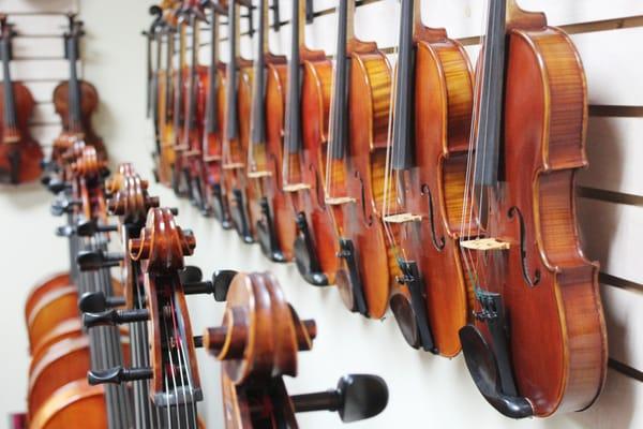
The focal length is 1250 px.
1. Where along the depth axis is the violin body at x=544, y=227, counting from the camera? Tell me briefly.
The camera sees the violin body at x=544, y=227 at a depth of 105.4 cm.
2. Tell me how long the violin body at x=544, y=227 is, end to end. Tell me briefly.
The actual length of the violin body at x=544, y=227 is close to 33.5 cm.
